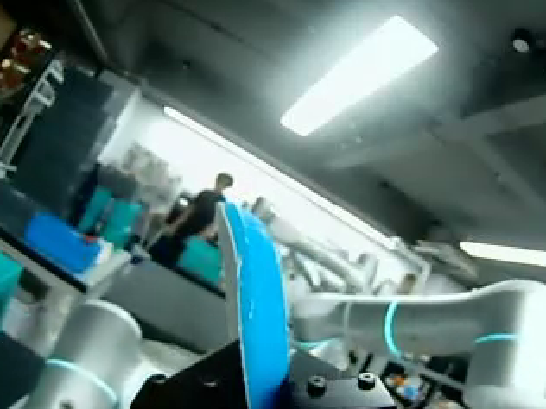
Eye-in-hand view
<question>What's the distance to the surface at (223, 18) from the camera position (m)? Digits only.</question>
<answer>3.14</answer>
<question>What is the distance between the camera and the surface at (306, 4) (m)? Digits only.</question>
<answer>2.48</answer>
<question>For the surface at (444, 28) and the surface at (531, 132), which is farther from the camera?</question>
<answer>surface at (531, 132)</answer>
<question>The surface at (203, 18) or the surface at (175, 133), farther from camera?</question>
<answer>surface at (175, 133)</answer>
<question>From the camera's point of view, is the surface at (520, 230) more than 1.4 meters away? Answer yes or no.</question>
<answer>Yes</answer>
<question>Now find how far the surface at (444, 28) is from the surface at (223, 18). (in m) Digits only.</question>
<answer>2.05</answer>
